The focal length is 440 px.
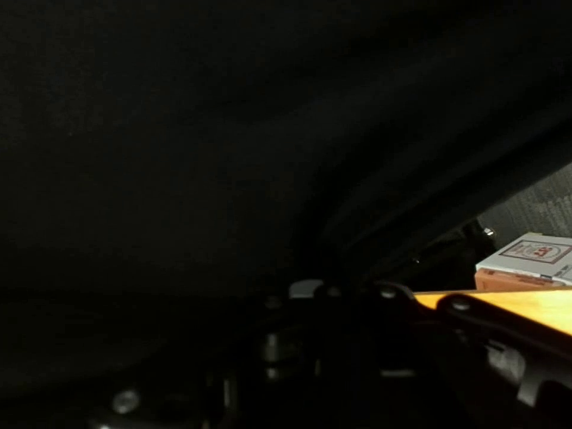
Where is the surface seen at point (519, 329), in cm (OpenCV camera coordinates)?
(5.8, 2.9, 11.3)

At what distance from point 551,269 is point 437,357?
150.9 cm

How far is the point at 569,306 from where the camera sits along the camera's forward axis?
0.694m

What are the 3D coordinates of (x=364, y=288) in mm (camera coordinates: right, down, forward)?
(24, 23, 139)

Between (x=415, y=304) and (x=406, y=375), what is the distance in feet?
0.101

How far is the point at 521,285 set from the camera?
1.389 meters

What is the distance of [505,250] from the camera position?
157.9 cm

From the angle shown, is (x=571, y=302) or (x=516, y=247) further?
(x=516, y=247)

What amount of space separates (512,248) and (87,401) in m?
1.709

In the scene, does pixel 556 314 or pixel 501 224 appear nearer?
pixel 556 314

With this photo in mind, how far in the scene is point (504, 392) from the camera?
81mm

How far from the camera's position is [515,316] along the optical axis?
0.393ft

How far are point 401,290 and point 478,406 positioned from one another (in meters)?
0.056

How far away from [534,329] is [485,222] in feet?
6.181

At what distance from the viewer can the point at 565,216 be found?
5.160ft

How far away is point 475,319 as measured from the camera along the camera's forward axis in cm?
11.8

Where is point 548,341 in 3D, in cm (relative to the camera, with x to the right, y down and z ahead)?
(6.2, 3.0, 10.8)

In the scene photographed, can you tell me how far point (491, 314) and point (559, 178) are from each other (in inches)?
66.21

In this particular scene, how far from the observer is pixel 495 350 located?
4.46 inches

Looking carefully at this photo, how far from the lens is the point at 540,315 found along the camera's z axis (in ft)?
2.421

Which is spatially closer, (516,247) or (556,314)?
(556,314)
